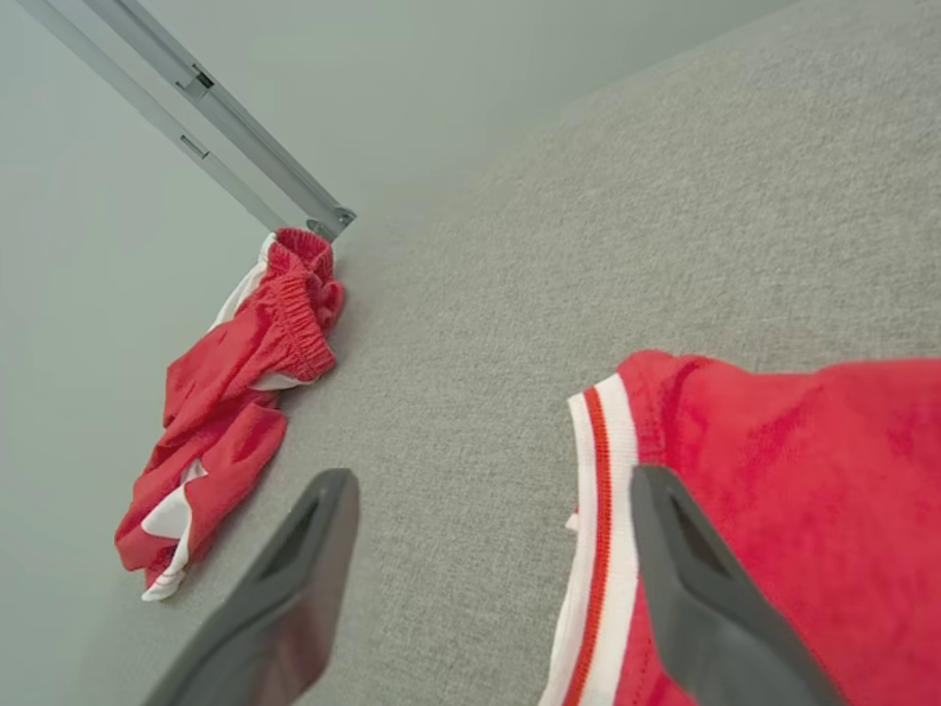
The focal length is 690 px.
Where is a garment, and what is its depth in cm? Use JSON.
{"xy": [262, 353], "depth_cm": 38.4}
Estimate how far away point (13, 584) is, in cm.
76.1
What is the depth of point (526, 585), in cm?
21.5
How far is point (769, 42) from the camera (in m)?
0.308
